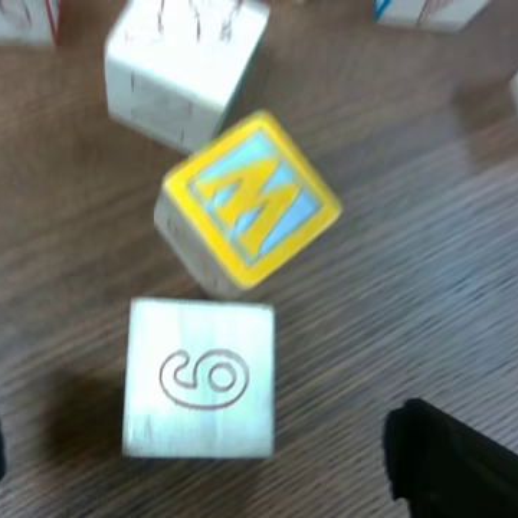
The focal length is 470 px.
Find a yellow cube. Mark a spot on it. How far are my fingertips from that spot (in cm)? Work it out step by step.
Where the fingertips would meet: pixel (196, 425), depth ≈ 9.5 cm
Yellow cube: pixel (246, 206), depth ≈ 10.2 cm
Forward = object depth - fingertip depth = 10.2 - 9.5 = 0.7 cm
Right of the fingertips ≈ 1.1 cm
Down from the fingertips ≈ -4.5 cm
Total distance = sqrt(forward^2 + right^2 + down^2) = sqrt(0.7^2 + 1.1^2 + (-4.5)^2) = 4.7 cm
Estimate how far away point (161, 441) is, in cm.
9.2
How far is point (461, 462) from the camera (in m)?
0.07
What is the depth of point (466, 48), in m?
0.16
